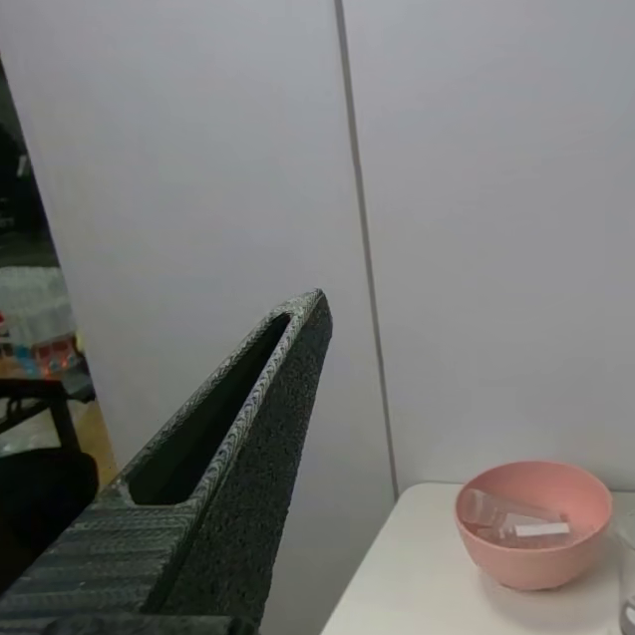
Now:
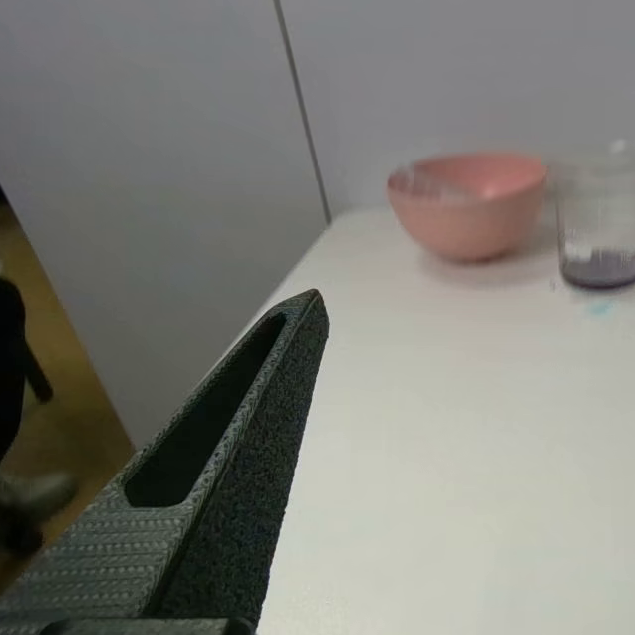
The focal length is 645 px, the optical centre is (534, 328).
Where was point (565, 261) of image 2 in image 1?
[626, 620]
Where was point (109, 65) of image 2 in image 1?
[218, 352]
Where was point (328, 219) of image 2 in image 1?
[395, 494]
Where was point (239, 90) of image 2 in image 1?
[329, 380]
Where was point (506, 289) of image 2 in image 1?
out of view
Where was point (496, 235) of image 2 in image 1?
[558, 574]
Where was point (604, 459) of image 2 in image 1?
out of view
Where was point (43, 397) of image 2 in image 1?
hidden
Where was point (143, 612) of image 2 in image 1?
on the gripper
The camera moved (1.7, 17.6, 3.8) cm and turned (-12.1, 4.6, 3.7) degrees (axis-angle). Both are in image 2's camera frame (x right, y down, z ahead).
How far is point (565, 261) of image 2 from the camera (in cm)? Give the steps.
In image 1: (626, 620)
Lens distortion: small
With the camera's turn undone = (626, 620) rotated by (12.1, -4.6, -3.7) degrees = (582, 462)
Parallax in y = 462 - 261 = 201 px
Pixels from centre = 462 - 328 = 134 px
Depth = (focal length * move down - pixels from centre * move ahead) / parallax = (645 * 17.6 - 134 * 3.8) / 201 = (11352 - 509.2) / 201 = 10842.8 / 201 = 53.9 cm
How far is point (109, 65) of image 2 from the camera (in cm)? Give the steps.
In image 1: (218, 352)
Lens distortion: too large to triangulate
Estimated depth ≈ 67.2 cm
